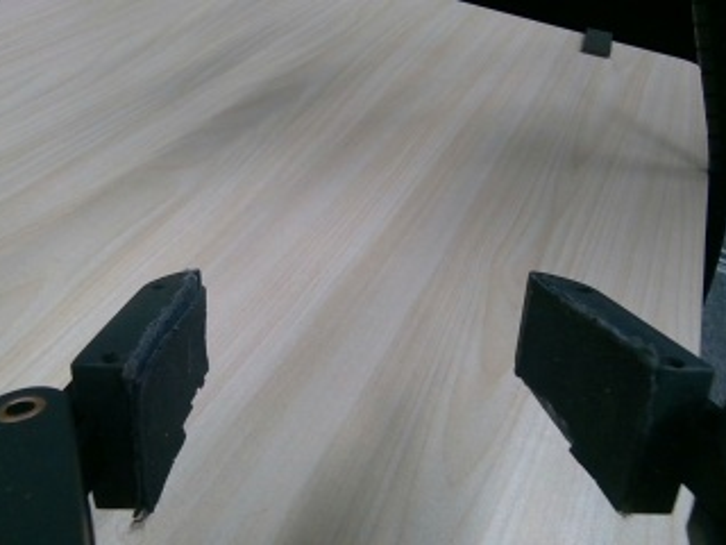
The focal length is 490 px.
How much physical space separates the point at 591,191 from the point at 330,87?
6.44 inches

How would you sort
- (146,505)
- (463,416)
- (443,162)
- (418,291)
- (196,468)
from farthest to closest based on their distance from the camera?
1. (443,162)
2. (418,291)
3. (463,416)
4. (196,468)
5. (146,505)

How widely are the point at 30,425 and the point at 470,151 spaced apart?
258mm

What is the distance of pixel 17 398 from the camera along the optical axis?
6.3 centimetres

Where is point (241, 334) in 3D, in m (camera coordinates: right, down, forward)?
(-0.046, 0.023, 0.181)

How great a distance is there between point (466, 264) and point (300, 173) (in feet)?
0.309

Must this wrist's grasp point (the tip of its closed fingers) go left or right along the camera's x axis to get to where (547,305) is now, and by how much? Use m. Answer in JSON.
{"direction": "right", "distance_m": 0.036}

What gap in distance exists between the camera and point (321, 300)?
196 millimetres

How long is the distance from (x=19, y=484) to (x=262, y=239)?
0.170 meters

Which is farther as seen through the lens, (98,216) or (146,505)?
(98,216)

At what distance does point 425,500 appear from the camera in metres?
0.151

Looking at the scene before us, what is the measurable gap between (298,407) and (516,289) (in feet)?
0.348

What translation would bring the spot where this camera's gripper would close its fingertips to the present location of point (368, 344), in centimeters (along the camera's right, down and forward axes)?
(0.2, 1.9, 7.2)

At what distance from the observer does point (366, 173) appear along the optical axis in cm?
25.5

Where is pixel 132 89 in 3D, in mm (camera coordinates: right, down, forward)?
(-138, -110, 284)

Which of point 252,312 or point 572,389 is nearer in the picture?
point 572,389

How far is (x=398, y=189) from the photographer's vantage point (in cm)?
25.0

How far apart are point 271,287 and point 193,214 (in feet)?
0.184

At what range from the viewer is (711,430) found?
0.239 feet

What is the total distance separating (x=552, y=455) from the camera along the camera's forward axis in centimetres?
16.6

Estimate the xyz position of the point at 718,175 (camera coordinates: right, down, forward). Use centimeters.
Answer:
(20.0, -5.5, 29.6)

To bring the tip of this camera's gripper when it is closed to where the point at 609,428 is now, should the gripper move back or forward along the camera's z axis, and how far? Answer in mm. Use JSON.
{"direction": "back", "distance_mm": 33}

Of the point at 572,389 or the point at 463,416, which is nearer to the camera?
the point at 572,389

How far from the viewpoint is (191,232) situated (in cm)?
21.3

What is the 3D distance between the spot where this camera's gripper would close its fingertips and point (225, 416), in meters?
0.075

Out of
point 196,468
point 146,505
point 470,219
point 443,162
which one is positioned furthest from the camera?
point 443,162

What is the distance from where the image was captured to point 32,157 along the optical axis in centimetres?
23.3
